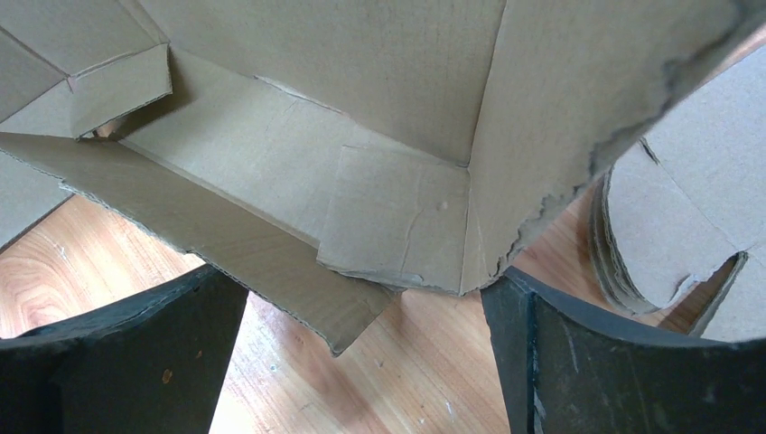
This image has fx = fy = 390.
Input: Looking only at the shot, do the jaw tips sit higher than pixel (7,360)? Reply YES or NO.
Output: YES
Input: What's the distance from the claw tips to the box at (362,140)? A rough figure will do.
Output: 0.05 m
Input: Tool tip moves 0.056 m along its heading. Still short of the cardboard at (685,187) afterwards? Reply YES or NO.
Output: NO
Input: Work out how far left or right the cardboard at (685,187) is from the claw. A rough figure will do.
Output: 0.13 m right
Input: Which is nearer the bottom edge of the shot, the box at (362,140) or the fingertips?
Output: the fingertips
